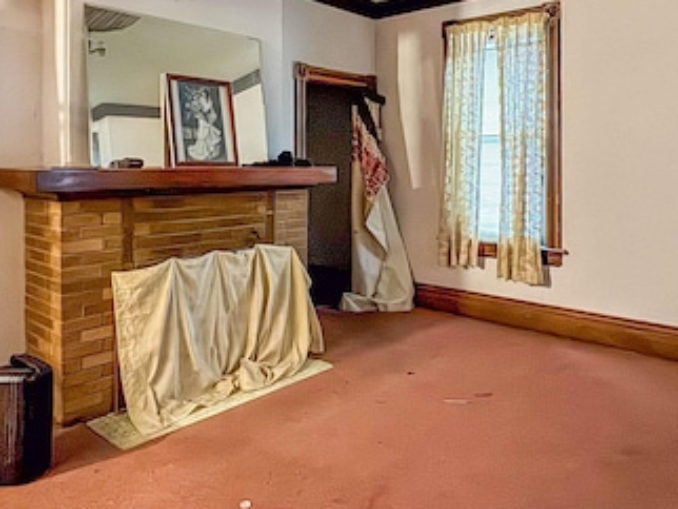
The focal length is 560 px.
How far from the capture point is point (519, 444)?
8.46 ft

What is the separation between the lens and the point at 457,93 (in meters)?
4.35

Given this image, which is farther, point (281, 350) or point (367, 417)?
point (281, 350)

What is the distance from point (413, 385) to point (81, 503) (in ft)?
5.66

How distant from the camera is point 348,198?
5.21 metres

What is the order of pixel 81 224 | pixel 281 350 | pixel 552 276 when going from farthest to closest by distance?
pixel 552 276 > pixel 281 350 > pixel 81 224

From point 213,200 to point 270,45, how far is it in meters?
1.16

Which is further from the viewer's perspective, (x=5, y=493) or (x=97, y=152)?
(x=97, y=152)

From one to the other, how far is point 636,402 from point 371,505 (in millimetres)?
1681

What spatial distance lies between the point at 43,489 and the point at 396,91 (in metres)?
3.84

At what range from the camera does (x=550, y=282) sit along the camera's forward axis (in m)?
4.13

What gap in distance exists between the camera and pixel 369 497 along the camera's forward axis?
7.23 ft

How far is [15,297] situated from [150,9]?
1.69 metres

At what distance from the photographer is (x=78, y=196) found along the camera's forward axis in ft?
8.75

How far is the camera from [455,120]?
4.38 metres

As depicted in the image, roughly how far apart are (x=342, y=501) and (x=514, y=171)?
9.15 ft

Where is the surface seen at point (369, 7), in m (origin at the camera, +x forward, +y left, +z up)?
(4.77, -0.28, 2.24)

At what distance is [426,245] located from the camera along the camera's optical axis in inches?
191

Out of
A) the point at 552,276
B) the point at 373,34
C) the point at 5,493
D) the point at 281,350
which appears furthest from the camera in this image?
the point at 373,34

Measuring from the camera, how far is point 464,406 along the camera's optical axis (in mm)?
2971

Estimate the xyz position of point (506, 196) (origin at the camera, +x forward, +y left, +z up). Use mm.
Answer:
(4205, -1291, 462)

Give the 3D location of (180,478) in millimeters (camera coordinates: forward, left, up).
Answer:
(2359, 623, -869)

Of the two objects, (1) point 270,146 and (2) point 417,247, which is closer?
(1) point 270,146
